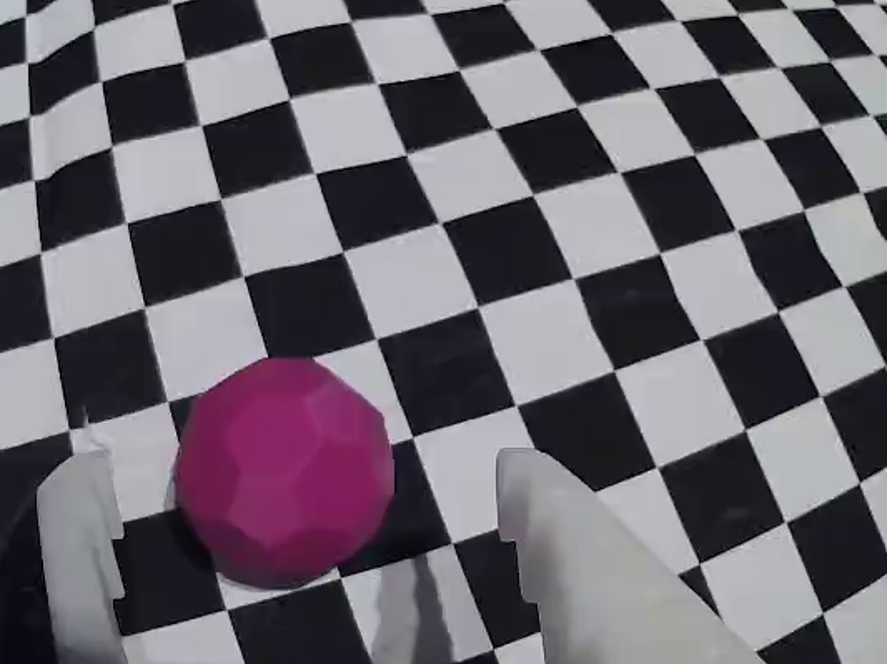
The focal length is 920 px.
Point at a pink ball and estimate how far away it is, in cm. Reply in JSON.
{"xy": [285, 471], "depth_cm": 12.3}
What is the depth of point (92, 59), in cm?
19.5
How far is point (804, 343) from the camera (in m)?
0.172
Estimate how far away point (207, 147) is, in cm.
18.6
